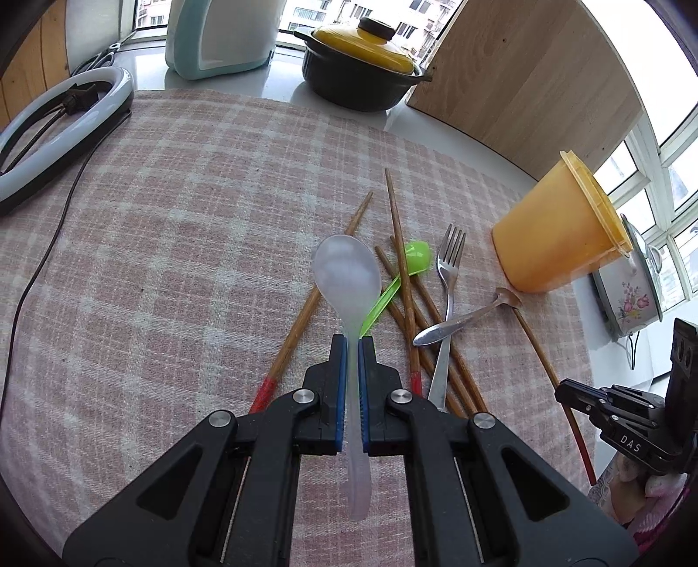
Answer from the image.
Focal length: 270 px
more distant: the wooden board seen at (523, 83) or the orange container seen at (558, 235):
The wooden board
camera depth of the spot at pixel (162, 182):
6 inches
the yellow lid seen at (361, 48) camera range:
8 inches
the green plastic spoon seen at (395, 286) observed depth:
7 inches
line length the wooden board seen at (523, 83) to the green plastic spoon seen at (395, 286):
17 inches
depth to the spot at pixel (200, 101):
8 inches
depth to the spot at pixel (494, 404):
7 inches
